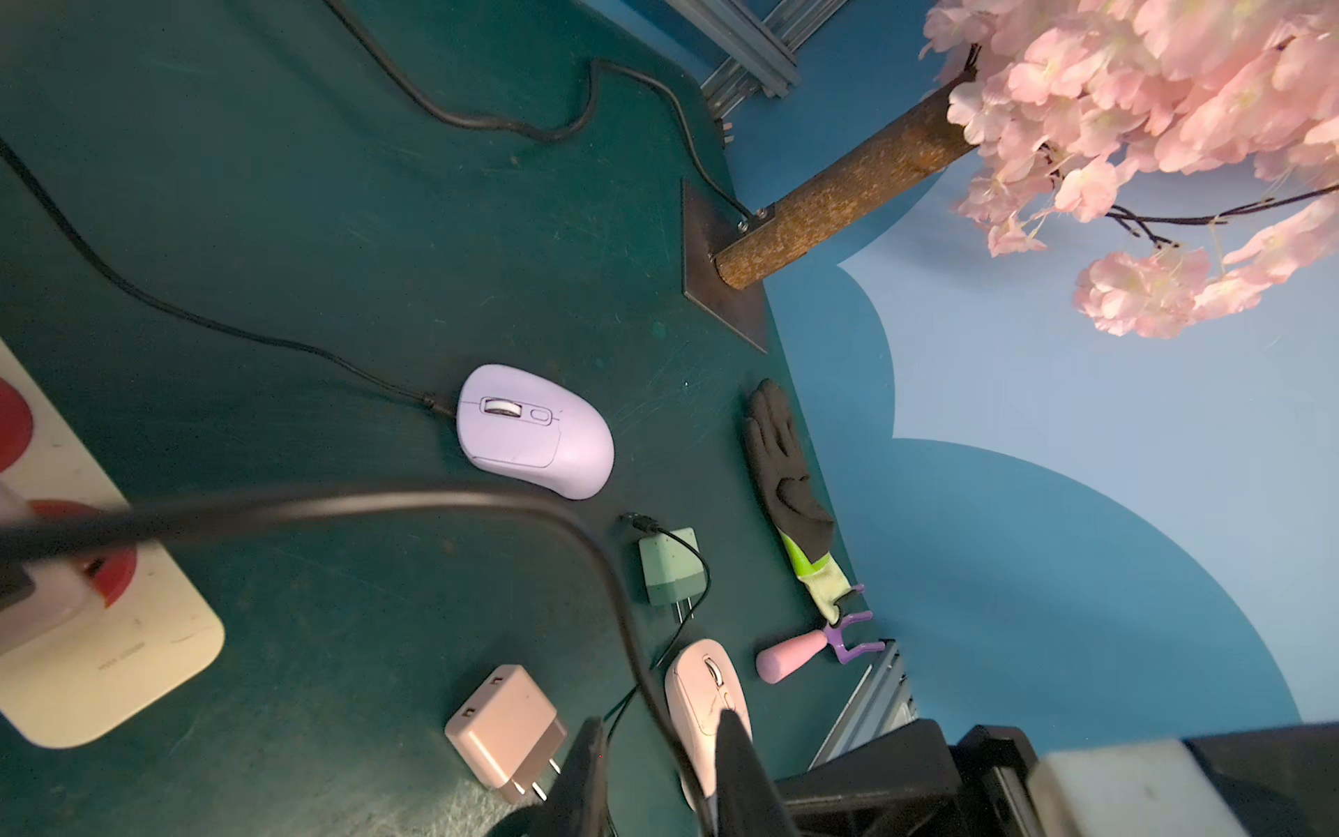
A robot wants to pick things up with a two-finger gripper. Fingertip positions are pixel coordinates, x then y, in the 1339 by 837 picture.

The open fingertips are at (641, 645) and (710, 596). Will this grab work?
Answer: No

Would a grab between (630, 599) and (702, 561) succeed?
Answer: Yes

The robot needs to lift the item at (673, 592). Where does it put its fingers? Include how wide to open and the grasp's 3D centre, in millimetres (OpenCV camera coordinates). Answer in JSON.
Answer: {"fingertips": [[647, 626], [656, 503]], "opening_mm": 80, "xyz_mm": [-6, 70, 331]}

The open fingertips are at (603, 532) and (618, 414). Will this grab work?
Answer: No

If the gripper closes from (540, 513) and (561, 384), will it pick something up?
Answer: Yes

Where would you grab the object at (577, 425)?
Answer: [[538, 516], [542, 368]]

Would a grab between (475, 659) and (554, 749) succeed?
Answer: Yes

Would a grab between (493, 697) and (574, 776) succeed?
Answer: No

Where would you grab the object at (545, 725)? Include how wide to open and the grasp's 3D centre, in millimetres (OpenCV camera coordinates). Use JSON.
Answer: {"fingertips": [[442, 681], [543, 783]], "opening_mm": 77, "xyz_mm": [-82, 130, 234]}

